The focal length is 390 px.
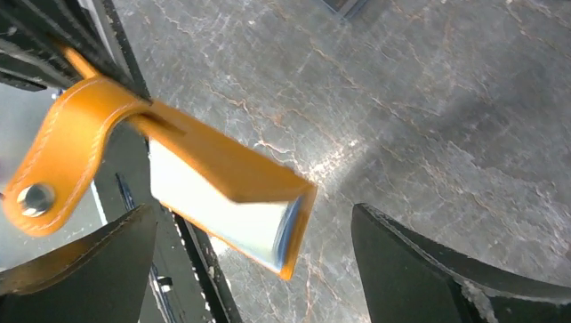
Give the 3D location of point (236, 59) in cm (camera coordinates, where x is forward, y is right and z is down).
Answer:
(39.6, -5.2, -10.6)

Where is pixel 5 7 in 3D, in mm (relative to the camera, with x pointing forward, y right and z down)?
(118, -91, -50)

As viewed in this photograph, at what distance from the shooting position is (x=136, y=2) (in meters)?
0.489

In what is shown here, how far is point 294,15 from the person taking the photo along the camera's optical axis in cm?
36.1

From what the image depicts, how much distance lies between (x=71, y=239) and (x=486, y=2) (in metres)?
0.566

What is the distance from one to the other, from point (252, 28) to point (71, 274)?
347 millimetres

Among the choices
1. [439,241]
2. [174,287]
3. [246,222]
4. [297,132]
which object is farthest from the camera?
[174,287]

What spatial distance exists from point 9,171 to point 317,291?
62.8 cm

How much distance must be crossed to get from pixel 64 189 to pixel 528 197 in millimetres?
269

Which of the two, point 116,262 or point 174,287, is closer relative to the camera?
point 116,262

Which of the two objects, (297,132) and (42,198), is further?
(297,132)

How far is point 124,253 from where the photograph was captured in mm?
109

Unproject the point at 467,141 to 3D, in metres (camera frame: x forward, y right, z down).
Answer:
(0.280, 0.128, -0.014)

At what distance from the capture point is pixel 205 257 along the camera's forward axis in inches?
16.07

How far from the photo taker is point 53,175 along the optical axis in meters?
0.112

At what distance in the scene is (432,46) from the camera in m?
0.296

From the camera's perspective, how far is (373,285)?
12.4 centimetres

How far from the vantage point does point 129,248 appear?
11.3cm

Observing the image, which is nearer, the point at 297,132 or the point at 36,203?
the point at 36,203

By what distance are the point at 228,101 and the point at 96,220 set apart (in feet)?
0.875

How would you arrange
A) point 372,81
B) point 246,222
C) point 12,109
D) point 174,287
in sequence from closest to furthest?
1. point 246,222
2. point 372,81
3. point 174,287
4. point 12,109

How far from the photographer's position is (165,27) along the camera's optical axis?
45.7 cm

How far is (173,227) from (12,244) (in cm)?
41.6
